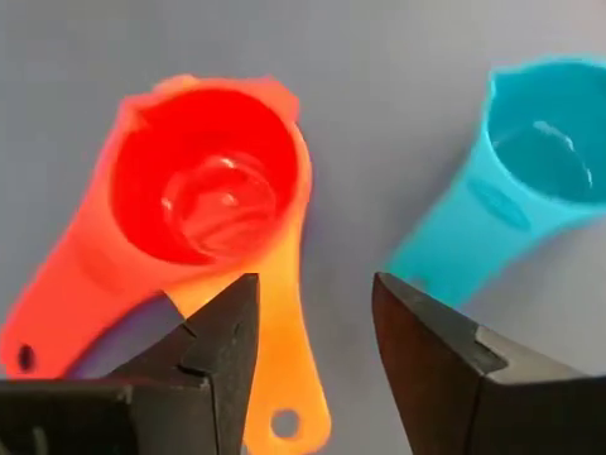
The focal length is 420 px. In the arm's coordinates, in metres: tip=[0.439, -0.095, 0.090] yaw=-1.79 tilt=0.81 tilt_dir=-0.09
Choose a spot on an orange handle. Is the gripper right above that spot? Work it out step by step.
Orange handle: at (283, 335)
Going straight down, the gripper lands at: (334, 347)
Offset right in the picture: about -0.014 m
Offset up in the picture: about -0.004 m
Picture right, in the arm's axes = (cos(yaw), sin(yaw)) = (cos(-1.79), sin(-1.79)) = (-0.217, -0.976)
Picture up, in the arm's axes = (-sin(yaw), cos(yaw)) = (0.976, -0.217)
Move = offset right * picture right + offset up * picture up = -0.014 * (-0.217, -0.976) + (-0.004) * (0.976, -0.217) = (-0.001, 0.015) m
Target = tip + move = (0.439, -0.095) + (-0.001, 0.015) = (0.438, -0.080) m
Distance to move = sqrt((-0.001)^2 + 0.015^2) = 0.015 m
Lined up (within 0.02 m)? 0.015 < 0.02, so yes
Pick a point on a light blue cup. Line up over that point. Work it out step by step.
Light blue cup: at (568, 144)
Going straight down, the gripper lands at: (334, 347)
Offset right in the picture: about 0.108 m
Offset up in the picture: about 0.084 m
Picture right, in the arm's axes = (cos(yaw), sin(yaw)) = (cos(-1.79), sin(-1.79)) = (-0.217, -0.976)
Picture up, in the arm's axes = (-sin(yaw), cos(yaw)) = (0.976, -0.217)
Move = offset right * picture right + offset up * picture up = 0.108 * (-0.217, -0.976) + 0.084 * (0.976, -0.217) = (0.059, -0.124) m
Target = tip + move = (0.439, -0.095) + (0.059, -0.124) = (0.498, -0.219) m
Distance to move = sqrt(0.059^2 + (-0.124)^2) = 0.137 m
Lined up to begin with (within 0.02 m)? 0.137 >= 0.02, so no
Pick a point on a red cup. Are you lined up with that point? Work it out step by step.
Red cup: at (206, 190)
Going straight down, the gripper lands at: (334, 347)
Offset right in the picture: about -0.050 m
Offset up in the picture: about 0.060 m
Picture right, in the arm's axes = (cos(yaw), sin(yaw)) = (cos(-1.79), sin(-1.79)) = (-0.217, -0.976)
Picture up, in the arm's axes = (-sin(yaw), cos(yaw)) = (0.976, -0.217)
Move = offset right * picture right + offset up * picture up = -0.050 * (-0.217, -0.976) + 0.060 * (0.976, -0.217) = (0.069, 0.036) m
Target = tip + move = (0.439, -0.095) + (0.069, 0.036) = (0.508, -0.059) m
Distance to move = sqrt(0.069^2 + 0.036^2) = 0.078 m
Lined up (within 0.02 m)? 0.078 >= 0.02, so no
